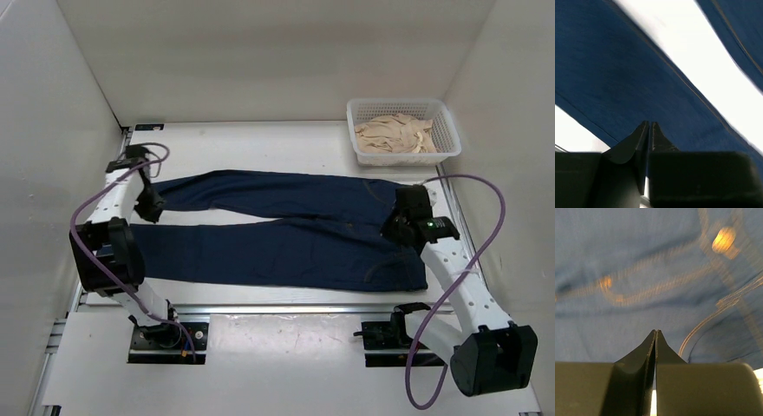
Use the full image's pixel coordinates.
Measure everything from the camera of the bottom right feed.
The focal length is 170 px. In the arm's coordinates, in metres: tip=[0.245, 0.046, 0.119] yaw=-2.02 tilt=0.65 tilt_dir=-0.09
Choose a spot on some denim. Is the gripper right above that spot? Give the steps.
Denim: at (633, 316)
Where the gripper would land: (678, 305)
Gap right in the image ≈ -0.071 m
Gap up in the image ≈ -0.022 m
Image right, in the arm's axes = (cos(yaw), sin(yaw)) = (cos(-2.02), sin(-2.02)) = (-0.434, -0.901)
Image up, in the arm's axes = (-sin(yaw), cos(yaw)) = (0.901, -0.434)
Move = gap right * image right + gap up * image up = -0.071 * (-0.434, -0.901) + (-0.022) * (0.901, -0.434) = (0.011, 0.074) m
Goal = tip + move = (0.245, 0.046) + (0.011, 0.074) = (0.256, 0.120) m
Distance to move = sqrt(0.011^2 + 0.074^2) = 0.075 m
Lined up (within 0.02 m)? 0.075 >= 0.02, so no
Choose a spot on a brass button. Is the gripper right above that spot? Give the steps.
Brass button: at (723, 239)
Where the gripper would land: (678, 305)
Gap right in the image ≈ 0.055 m
Gap up in the image ≈ 0.090 m
Image right, in the arm's axes = (cos(yaw), sin(yaw)) = (cos(-2.02), sin(-2.02)) = (-0.434, -0.901)
Image up, in the arm's axes = (-sin(yaw), cos(yaw)) = (0.901, -0.434)
Move = gap right * image right + gap up * image up = 0.055 * (-0.434, -0.901) + 0.090 * (0.901, -0.434) = (0.057, -0.089) m
Goal = tip + move = (0.245, 0.046) + (0.057, -0.089) = (0.302, -0.043) m
Distance to move = sqrt(0.057^2 + (-0.089)^2) = 0.106 m
Lined up (within 0.02 m)? 0.106 >= 0.02, so no
